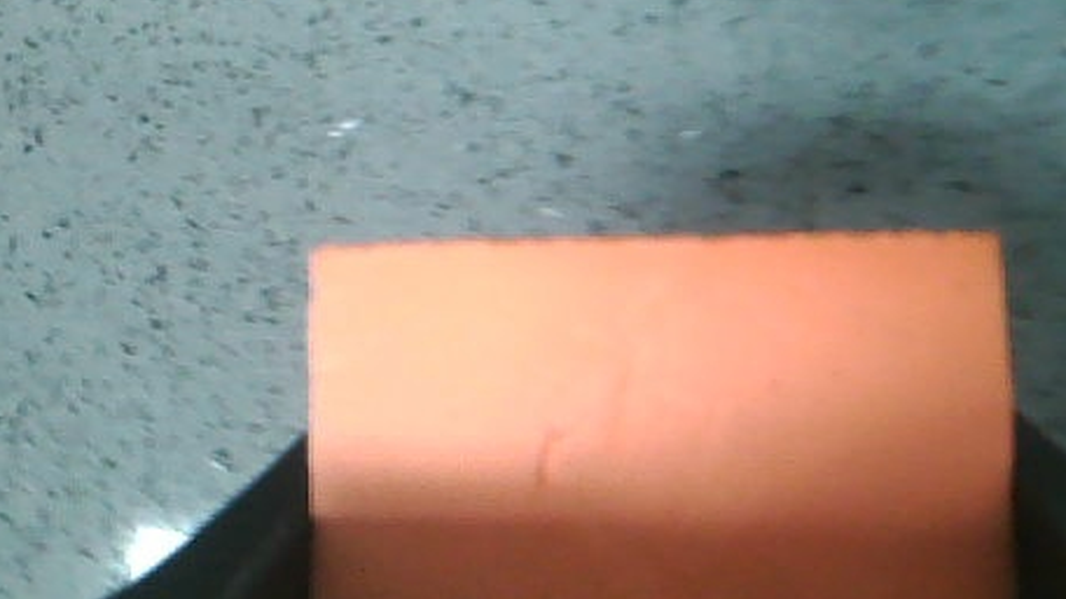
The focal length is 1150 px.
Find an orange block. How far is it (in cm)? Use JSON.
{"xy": [655, 494], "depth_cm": 9.3}
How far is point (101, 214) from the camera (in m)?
0.226
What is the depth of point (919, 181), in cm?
21.6
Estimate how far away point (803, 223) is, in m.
0.216
